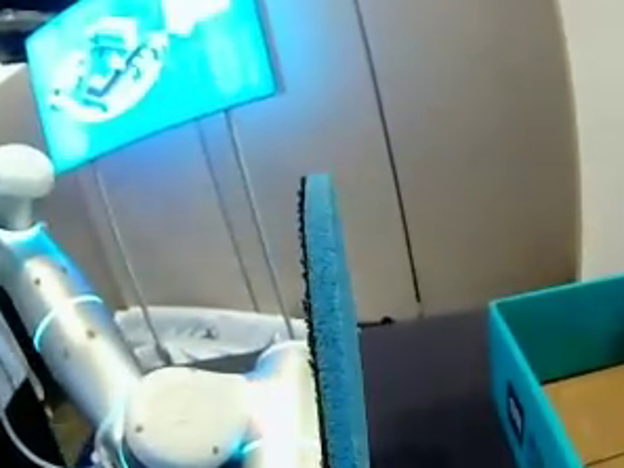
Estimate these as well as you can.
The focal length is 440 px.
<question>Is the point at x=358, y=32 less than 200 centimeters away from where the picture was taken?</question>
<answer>Yes.</answer>
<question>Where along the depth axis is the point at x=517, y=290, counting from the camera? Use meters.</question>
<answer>From where the picture was taken, the point at x=517, y=290 is about 1.578 meters away.</answer>
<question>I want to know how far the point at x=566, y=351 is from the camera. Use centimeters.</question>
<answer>The point at x=566, y=351 lies at roughly 46.7 centimeters from the camera.</answer>
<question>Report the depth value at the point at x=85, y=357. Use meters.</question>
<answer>The camera sees the point at x=85, y=357 at a depth of 0.406 meters.</answer>
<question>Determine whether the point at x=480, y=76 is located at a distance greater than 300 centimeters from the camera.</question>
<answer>No.</answer>
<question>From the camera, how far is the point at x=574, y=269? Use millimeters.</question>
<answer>The point at x=574, y=269 has a depth from the camera of 1383 millimeters.</answer>
